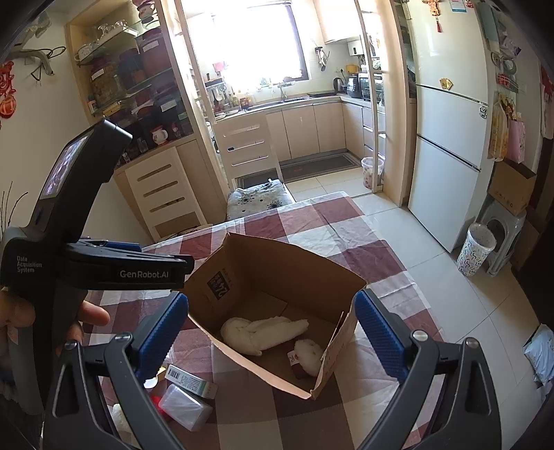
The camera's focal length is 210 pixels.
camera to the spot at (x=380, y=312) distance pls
about 8.8 cm
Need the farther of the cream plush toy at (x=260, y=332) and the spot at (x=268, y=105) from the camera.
the spot at (x=268, y=105)
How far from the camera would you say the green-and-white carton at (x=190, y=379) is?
about 27.9 cm
